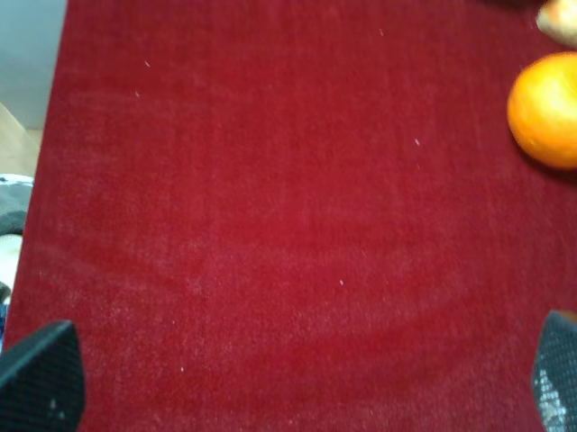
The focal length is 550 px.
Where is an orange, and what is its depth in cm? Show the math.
Location: (548, 110)
Edge pixels: (541, 58), (541, 162)
Span in the image = 162 − 58 = 104 px
Physical span ≈ 7.1 cm
Distance = focal length × physical span ÷ span in the image = 550 × 7.1 ÷ 104 = 37.5 cm
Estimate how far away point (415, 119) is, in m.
0.41
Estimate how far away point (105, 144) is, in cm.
39.4
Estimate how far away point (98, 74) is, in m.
0.41
